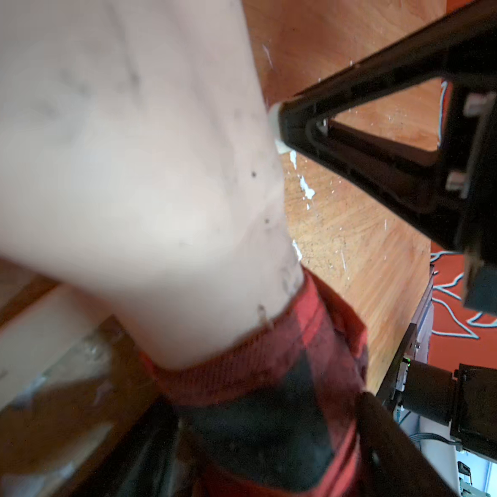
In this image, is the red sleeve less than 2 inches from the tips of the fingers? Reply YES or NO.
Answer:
YES
